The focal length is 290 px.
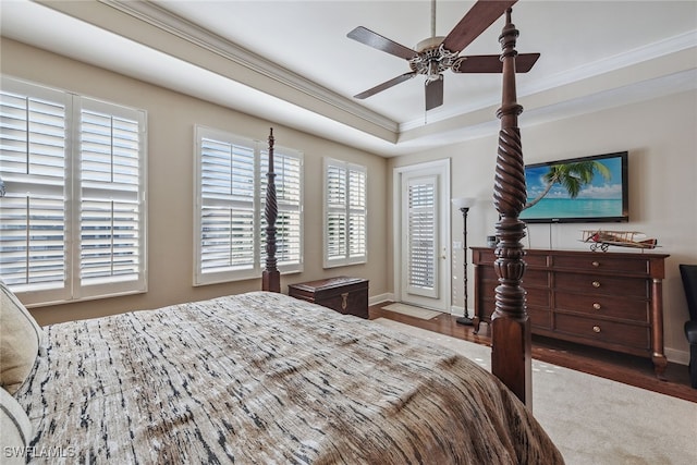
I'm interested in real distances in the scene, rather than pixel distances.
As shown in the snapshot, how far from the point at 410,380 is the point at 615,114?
3.78 metres

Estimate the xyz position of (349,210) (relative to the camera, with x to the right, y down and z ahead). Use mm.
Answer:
(8, -337, 4504)

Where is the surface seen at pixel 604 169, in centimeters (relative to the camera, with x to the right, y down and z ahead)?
(271, -67, 307)

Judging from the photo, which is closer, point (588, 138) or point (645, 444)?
point (645, 444)

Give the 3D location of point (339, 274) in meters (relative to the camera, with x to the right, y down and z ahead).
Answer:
(-0.14, 0.64, 4.37)

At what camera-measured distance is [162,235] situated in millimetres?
2689

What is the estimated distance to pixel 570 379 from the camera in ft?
8.00

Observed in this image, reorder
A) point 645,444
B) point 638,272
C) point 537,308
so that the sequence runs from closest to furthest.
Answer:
point 645,444 < point 638,272 < point 537,308

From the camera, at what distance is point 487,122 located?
3.52m

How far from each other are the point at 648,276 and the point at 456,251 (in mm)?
2046

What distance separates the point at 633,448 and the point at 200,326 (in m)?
2.56

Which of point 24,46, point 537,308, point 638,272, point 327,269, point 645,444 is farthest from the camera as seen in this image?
point 327,269

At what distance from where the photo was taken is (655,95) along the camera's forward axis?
2.83 m

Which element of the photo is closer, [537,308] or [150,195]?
[150,195]

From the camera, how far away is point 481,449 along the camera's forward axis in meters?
0.89

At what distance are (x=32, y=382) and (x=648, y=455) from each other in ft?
9.58

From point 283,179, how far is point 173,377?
2882 mm

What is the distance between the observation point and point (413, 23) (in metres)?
2.28

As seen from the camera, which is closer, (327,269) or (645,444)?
(645,444)

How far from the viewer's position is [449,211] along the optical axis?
4.39m

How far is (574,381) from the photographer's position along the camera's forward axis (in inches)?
94.7

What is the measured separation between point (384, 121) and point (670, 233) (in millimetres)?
3290

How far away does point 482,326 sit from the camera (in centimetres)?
378
